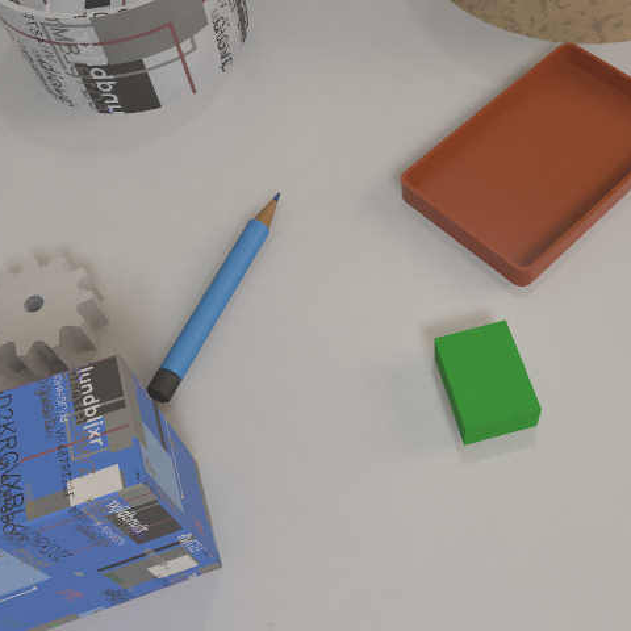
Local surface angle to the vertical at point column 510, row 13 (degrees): 0 deg
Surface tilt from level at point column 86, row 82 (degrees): 88 deg
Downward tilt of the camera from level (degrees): 59 deg
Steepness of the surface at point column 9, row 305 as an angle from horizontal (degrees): 0 deg
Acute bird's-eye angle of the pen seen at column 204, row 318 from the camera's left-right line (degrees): 65 deg
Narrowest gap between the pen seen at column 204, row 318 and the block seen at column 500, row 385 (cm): 8.2 centimeters
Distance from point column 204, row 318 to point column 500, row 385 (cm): 11.2 centimeters
